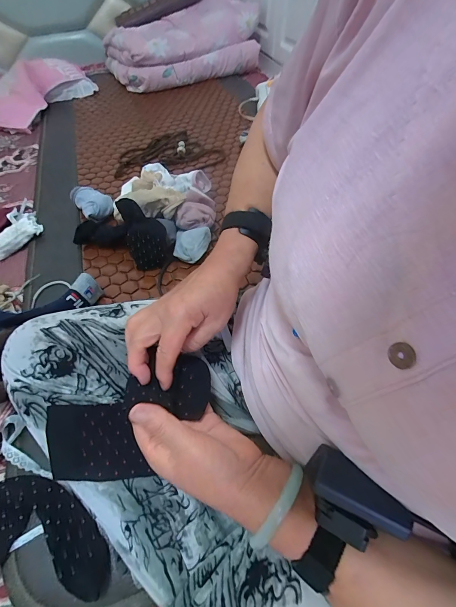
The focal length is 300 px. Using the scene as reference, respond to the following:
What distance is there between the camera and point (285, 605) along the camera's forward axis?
0.26 m

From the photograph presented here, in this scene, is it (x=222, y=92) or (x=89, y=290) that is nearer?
(x=89, y=290)

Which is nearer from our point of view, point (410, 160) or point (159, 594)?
point (410, 160)

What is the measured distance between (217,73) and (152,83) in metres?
0.27

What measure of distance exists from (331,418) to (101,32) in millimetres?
1837

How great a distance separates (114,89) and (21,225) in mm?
887

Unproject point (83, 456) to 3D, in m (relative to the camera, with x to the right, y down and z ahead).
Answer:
(-0.152, 0.158, 0.317)

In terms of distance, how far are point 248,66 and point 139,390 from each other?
1.36 metres

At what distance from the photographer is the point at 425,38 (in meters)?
0.14

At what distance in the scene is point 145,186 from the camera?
62.5cm

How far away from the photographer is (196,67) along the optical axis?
1.11m

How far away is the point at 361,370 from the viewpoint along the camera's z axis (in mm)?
166

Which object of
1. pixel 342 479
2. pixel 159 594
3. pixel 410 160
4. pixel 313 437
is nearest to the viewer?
pixel 410 160

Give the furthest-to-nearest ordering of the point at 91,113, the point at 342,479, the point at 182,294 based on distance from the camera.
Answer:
the point at 91,113
the point at 182,294
the point at 342,479

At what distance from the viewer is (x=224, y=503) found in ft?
0.84

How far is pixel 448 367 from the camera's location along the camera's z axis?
14.0cm

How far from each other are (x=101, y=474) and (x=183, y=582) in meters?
0.13

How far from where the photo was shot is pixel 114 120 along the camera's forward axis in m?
1.00

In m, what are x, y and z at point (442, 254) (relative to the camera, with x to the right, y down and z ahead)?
(0.093, -0.022, 0.136)

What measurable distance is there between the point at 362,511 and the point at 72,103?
1441mm

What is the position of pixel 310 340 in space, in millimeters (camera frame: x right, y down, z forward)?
(52, 23, 199)

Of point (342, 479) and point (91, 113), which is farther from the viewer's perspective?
point (91, 113)

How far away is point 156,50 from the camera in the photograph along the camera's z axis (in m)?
1.05
